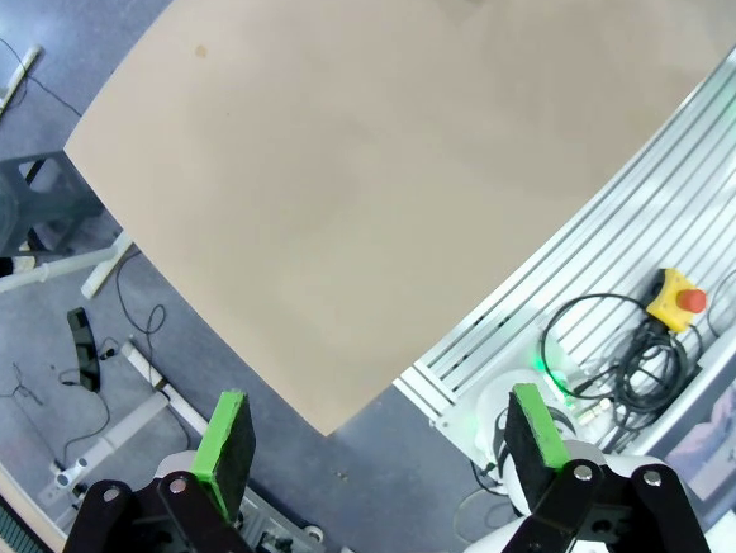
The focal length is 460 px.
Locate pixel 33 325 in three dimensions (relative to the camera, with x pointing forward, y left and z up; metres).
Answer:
(1.688, 1.517, -0.222)

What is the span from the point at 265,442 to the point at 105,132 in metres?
1.360

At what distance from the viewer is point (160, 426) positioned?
1675 millimetres

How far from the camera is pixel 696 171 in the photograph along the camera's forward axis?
0.622 meters

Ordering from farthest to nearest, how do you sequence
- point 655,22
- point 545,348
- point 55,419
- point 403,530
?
point 55,419
point 403,530
point 545,348
point 655,22

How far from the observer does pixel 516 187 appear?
1.747ft

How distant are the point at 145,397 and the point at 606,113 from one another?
181.5 cm

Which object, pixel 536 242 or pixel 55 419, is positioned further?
pixel 55 419

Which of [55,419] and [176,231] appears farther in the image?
[55,419]

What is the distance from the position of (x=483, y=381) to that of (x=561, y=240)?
0.260 metres

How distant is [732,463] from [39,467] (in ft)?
9.296

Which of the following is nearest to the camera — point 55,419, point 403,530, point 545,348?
point 545,348

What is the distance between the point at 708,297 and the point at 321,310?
66.5 centimetres

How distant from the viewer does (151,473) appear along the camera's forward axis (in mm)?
1735

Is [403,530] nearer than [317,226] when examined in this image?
No

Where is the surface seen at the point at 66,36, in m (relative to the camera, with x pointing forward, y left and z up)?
(1.430, 1.264, 0.993)

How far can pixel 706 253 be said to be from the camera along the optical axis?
2.112 ft

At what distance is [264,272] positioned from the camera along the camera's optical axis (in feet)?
1.919

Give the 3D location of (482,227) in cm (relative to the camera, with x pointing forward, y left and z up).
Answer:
(54.6, -13.8, 5.9)

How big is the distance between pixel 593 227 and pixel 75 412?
6.976 ft

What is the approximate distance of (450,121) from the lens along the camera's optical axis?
527mm

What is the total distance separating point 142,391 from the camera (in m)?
1.666

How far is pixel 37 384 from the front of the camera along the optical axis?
174.7cm
